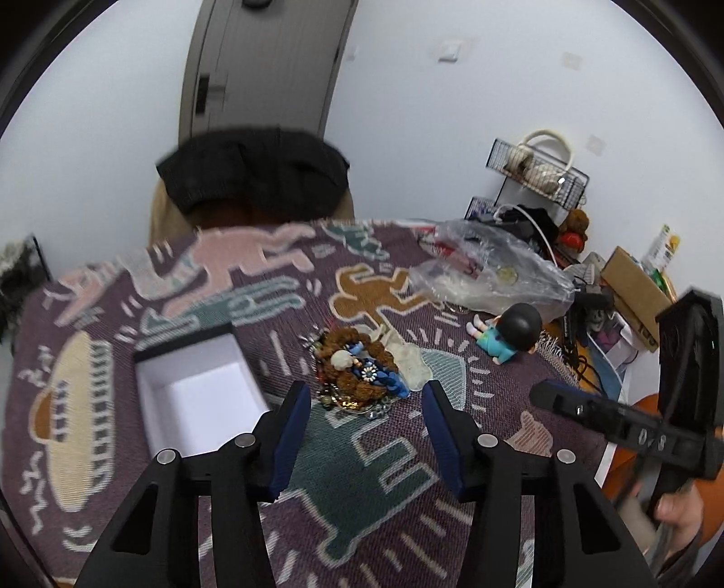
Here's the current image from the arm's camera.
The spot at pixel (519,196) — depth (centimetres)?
71.6 cm
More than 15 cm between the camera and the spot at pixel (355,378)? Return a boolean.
True
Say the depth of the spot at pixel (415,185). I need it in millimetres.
1055 mm
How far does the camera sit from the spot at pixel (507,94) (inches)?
23.7 in
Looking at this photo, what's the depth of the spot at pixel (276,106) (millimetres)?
1201 mm
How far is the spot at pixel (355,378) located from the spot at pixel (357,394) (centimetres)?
1.4 cm
